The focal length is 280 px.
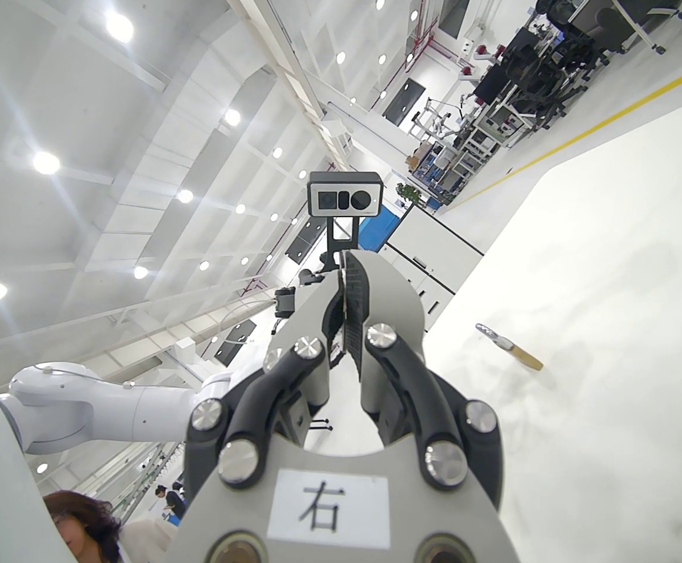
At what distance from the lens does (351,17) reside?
4213 mm

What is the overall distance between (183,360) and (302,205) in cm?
419.0

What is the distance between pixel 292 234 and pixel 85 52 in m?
4.707

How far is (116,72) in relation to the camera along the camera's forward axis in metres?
2.361

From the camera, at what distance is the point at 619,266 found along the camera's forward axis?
0.250m

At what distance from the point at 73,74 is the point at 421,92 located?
644.0 cm

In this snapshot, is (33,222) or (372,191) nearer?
(372,191)

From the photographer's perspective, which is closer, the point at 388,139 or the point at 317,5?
the point at 317,5

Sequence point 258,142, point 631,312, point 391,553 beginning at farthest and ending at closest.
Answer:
point 258,142
point 631,312
point 391,553

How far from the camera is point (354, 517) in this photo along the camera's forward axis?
57 millimetres

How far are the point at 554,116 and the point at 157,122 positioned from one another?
5.333m

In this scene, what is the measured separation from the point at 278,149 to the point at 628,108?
4.790 m

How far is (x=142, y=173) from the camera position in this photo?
306.9cm

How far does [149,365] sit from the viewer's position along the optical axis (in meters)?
4.969

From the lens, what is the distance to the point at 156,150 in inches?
119.43

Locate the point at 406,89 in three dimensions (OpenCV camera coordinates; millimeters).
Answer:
(1544, -4487, 6353)

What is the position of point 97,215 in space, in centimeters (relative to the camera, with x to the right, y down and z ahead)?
(-291.9, -79.2, 311.3)

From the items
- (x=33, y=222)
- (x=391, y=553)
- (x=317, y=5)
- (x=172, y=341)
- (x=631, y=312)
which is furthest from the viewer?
(x=172, y=341)

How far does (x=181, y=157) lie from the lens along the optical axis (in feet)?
10.929

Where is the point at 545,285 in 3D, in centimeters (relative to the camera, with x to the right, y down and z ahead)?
(24.6, 0.5, 33.8)

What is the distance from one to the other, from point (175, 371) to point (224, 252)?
8.096 ft

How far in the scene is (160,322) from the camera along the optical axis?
518.3cm

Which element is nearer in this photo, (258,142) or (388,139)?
(258,142)
